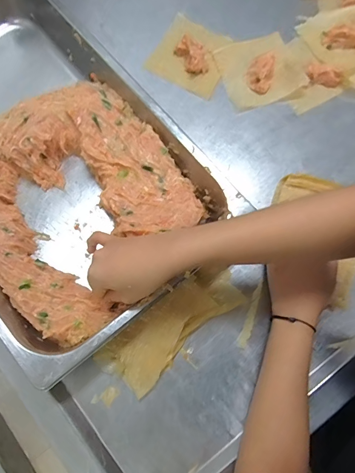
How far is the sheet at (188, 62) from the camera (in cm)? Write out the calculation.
Edge pixels: (156, 47), (220, 79)
Actual size ≈ 11.1 cm
Apparent size = √((220 - 156)² + (79 - 47)²) = 72 px
Focal length ≈ 330 px
Distance from the camera = focal length × actual size / apparent size = 330 × 11.1 / 72 = 50.9 cm
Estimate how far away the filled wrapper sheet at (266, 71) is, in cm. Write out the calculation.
Edge pixels: (223, 84), (299, 60)
Actual size ≈ 12.1 cm
Apparent size = √((299 - 223)² + (84 - 60)²) = 80 px
Distance from the camera = focal length × actual size / apparent size = 330 × 12.1 / 80 = 49.9 cm
